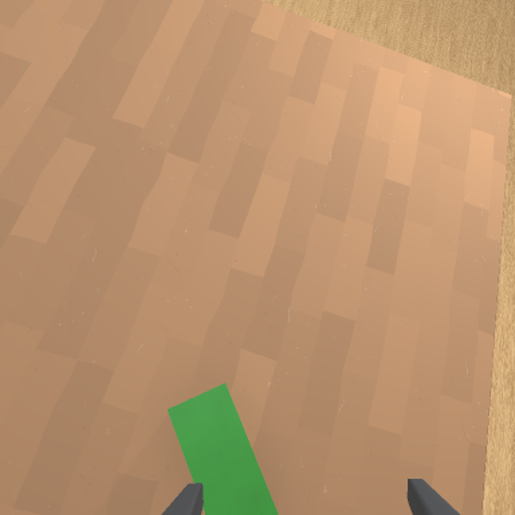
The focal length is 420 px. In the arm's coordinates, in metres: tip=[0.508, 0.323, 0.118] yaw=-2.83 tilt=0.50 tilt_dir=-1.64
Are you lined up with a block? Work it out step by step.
Block: pixel (220, 455)
Spot straight below the gripper: (244, 443)
Gap right in the picture ≈ -0.018 m
Gap up in the picture ≈ -0.007 m
Picture right, in the arm's axes = (cos(yaw), sin(yaw)) = (cos(-2.83), sin(-2.83)) = (-0.952, -0.307)
Picture up, in the arm's axes = (-sin(yaw), cos(yaw)) = (0.307, -0.952)
Move = gap right × picture right + gap up × picture up = -0.018 × (-0.952, -0.307) + (-0.007) × (0.307, -0.952) = (0.015, 0.012) m
New position = tip + move = (0.508, 0.323) + (0.015, 0.012) = (0.523, 0.335) m
Length of the move = √(0.015² + 0.012²) = 0.019 m
Lined up (within 0.02 m)? 0.019 < 0.02, so yes
